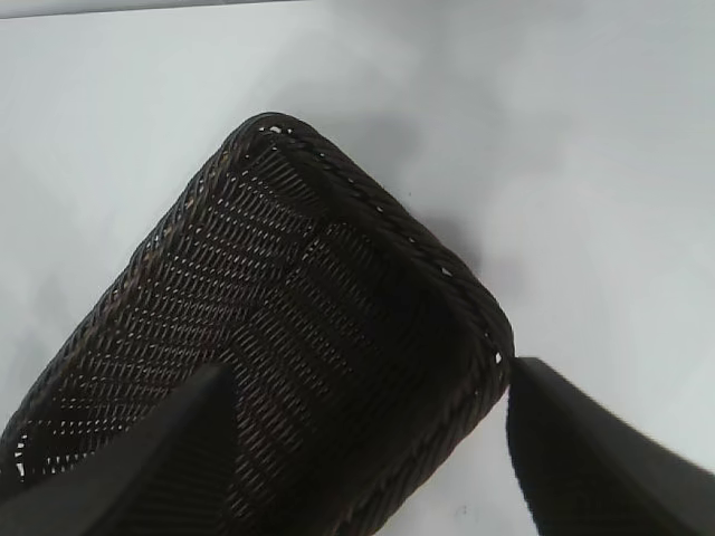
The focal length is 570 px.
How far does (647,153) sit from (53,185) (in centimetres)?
48.0

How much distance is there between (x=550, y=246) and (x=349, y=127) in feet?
0.539

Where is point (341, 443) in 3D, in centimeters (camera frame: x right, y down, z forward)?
(-1.2, 11.0, 33.4)

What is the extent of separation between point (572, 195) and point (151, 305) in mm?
254

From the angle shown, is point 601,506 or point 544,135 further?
point 544,135

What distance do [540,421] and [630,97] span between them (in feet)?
0.964

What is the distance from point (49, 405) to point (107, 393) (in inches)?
1.21

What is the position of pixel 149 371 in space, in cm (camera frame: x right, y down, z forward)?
(-12.8, 7.0, 34.8)

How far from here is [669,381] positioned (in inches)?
11.74

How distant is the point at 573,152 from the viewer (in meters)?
0.343

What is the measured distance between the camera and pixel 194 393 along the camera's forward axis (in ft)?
0.346

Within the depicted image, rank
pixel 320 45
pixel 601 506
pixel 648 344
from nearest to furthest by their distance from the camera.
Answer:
pixel 601 506 < pixel 648 344 < pixel 320 45

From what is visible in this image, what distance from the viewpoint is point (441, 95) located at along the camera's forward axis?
1.266 feet

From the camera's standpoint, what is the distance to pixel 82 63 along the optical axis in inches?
21.21

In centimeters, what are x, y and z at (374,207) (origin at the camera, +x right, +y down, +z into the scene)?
(0.6, -2.3, 27.2)

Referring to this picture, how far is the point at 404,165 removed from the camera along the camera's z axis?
385mm

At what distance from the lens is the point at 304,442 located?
33.8cm

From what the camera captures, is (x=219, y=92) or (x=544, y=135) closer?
(x=544, y=135)

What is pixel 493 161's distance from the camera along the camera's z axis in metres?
0.361

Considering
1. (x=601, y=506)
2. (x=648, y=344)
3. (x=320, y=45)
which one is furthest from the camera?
(x=320, y=45)

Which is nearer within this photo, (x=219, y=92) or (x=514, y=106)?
(x=514, y=106)

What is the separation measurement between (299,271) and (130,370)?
0.385ft

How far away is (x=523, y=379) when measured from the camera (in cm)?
10.9
